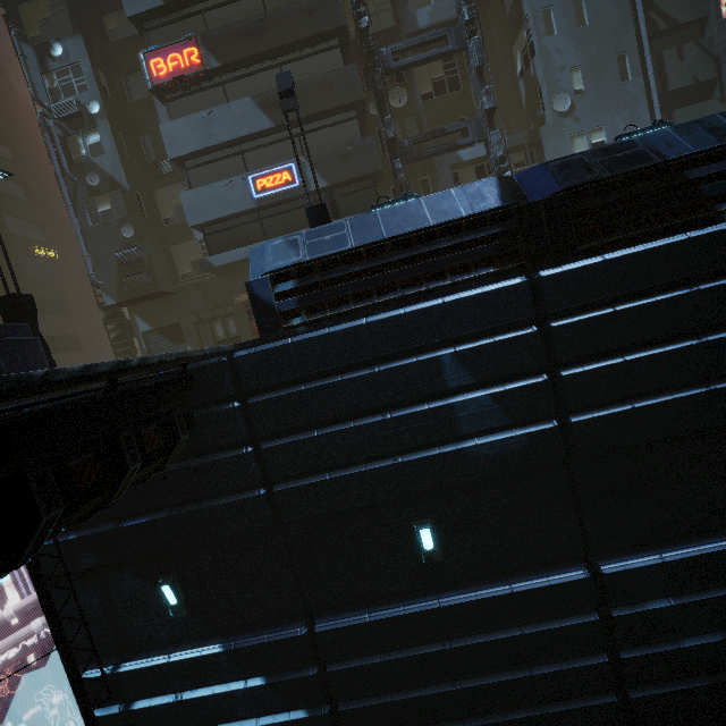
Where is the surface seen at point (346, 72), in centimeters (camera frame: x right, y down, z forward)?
(-70, -1234, 1540)

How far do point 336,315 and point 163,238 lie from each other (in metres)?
16.2

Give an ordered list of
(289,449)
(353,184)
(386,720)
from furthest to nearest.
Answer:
(353,184) > (386,720) > (289,449)

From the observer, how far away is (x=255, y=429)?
7.24 m

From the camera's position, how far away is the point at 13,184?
90.7 ft

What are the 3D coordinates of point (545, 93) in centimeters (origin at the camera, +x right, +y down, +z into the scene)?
(906, -1341, 1806)

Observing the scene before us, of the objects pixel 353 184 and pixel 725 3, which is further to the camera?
pixel 725 3

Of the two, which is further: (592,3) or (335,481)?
(592,3)

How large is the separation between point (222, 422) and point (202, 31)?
18336mm

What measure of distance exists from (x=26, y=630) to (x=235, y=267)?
14.2 metres

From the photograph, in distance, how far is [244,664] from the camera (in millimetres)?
7816

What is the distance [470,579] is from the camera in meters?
7.59

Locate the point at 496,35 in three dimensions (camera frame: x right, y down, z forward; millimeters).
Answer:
(7820, -19200, 21297)

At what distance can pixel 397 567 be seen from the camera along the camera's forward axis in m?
7.64

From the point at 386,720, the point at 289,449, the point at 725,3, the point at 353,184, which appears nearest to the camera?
the point at 289,449

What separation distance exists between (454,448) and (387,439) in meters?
1.32

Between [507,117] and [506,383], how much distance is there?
22.5 metres

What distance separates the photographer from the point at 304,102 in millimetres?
15609

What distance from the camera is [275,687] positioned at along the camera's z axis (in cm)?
784

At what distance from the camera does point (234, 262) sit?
1669cm

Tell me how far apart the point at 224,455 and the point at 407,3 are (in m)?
22.6

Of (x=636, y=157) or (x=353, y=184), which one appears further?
(x=353, y=184)

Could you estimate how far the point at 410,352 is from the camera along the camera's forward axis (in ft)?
23.5
